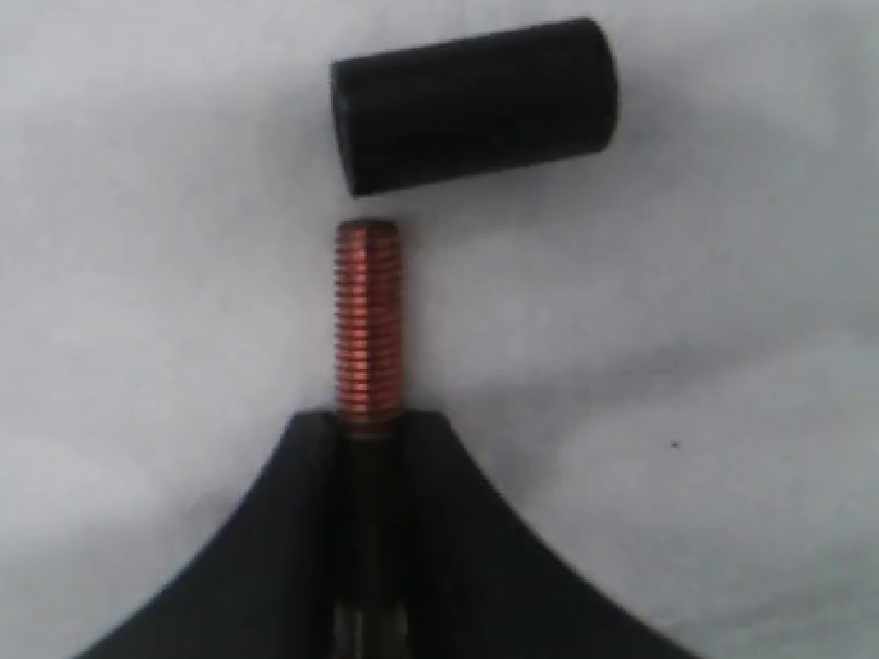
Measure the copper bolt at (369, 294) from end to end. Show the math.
Real size ≈ 2.9 cm
Edge pixels: (369, 220), (369, 431)
Apparent size = 431 − 220 = 211 px
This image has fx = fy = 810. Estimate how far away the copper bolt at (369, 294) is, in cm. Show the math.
Distance = focal length × real size / apparent size = 810 × 2.9 / 211 = 11.1 cm
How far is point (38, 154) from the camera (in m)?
0.113
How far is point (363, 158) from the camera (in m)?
0.102
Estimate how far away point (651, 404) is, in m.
0.131
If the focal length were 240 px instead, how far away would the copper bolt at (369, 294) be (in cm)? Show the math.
Distance = focal length × real size / apparent size = 240 × 2.9 / 211 = 3.3 cm
